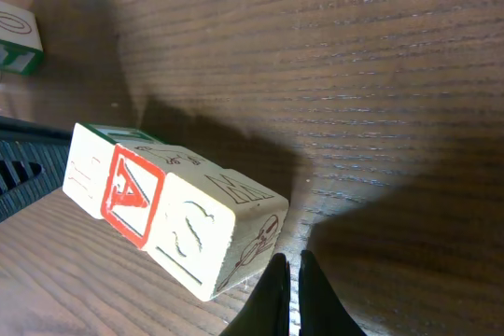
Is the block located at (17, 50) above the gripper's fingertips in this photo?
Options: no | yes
yes
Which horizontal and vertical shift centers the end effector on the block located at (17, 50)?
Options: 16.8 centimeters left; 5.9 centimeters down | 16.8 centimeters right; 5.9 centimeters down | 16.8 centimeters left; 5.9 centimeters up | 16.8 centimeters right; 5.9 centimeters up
16.8 centimeters left; 5.9 centimeters up
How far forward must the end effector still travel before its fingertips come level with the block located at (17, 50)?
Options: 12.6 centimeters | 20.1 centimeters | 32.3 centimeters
12.6 centimeters
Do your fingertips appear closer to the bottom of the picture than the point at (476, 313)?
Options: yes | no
no
